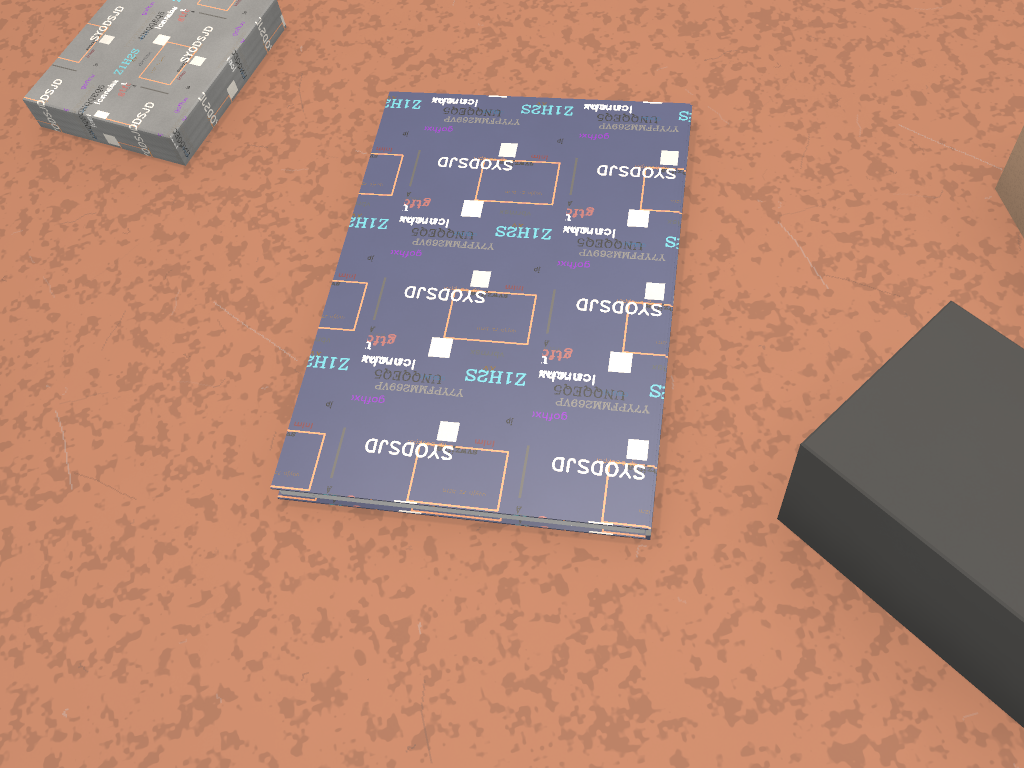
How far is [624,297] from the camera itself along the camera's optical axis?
17.89 inches

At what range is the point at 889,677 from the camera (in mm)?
371

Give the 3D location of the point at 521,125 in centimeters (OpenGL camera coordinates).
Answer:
(0.5, 13.0, -51.4)

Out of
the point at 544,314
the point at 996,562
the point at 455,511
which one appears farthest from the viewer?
the point at 544,314

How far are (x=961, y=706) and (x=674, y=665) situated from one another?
10.1 cm

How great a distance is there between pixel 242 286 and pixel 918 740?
1.146 feet

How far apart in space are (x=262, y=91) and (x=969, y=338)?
387 millimetres

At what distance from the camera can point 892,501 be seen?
0.336m

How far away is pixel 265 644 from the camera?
0.401 m

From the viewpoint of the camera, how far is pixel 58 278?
50.7 centimetres

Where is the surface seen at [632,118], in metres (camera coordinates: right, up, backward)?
(0.060, 0.132, -0.509)

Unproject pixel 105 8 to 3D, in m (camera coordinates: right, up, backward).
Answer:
(-0.229, 0.212, -0.577)

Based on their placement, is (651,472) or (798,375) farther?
(798,375)

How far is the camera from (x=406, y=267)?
47.5 cm

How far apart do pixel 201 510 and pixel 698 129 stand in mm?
301

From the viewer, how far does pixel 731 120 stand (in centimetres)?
51.7

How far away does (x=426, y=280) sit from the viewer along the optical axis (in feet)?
1.543

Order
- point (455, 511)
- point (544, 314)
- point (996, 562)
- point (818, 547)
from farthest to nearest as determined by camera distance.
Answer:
point (544, 314), point (455, 511), point (818, 547), point (996, 562)

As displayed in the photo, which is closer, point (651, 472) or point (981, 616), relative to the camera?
point (981, 616)

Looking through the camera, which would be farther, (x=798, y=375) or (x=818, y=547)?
(x=798, y=375)

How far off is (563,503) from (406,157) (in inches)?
8.06

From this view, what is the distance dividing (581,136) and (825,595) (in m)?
0.249

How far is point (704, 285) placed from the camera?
467 millimetres
